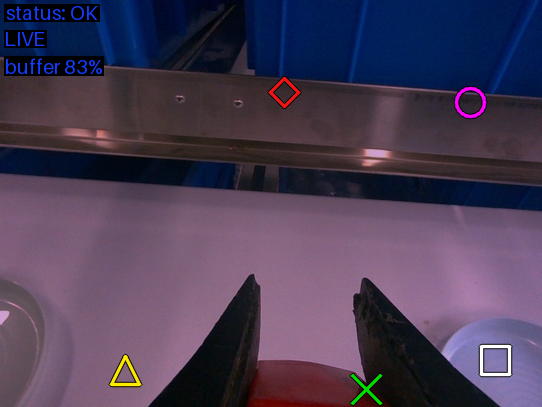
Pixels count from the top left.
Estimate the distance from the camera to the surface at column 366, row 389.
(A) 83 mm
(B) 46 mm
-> A
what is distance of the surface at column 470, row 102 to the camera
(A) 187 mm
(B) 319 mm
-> B
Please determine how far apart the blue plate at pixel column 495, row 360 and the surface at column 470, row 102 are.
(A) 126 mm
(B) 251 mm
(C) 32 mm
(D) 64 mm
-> B
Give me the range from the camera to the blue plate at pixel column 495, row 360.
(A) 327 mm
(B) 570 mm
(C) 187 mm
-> A
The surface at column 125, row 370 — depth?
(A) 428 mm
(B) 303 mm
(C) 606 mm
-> B
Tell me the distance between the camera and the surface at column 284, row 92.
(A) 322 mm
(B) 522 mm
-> A
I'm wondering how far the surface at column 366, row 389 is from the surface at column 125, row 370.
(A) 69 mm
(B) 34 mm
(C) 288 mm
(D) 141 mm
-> C
